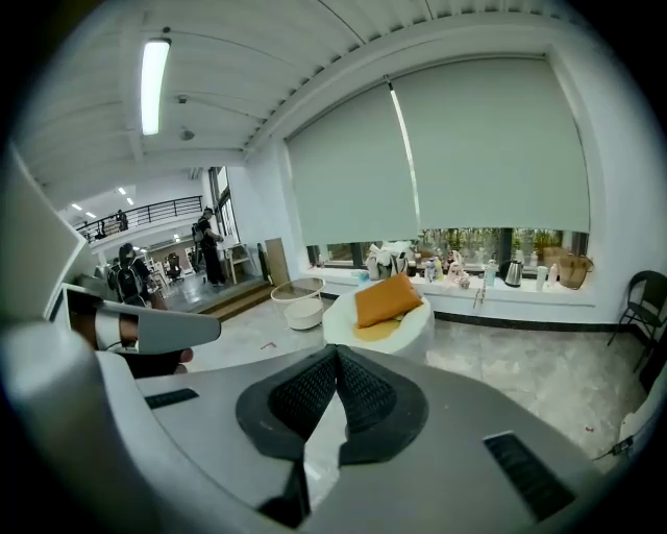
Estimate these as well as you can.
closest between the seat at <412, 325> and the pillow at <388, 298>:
The seat.
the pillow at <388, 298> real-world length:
52 centimeters.
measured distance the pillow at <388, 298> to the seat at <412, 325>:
31 centimeters.
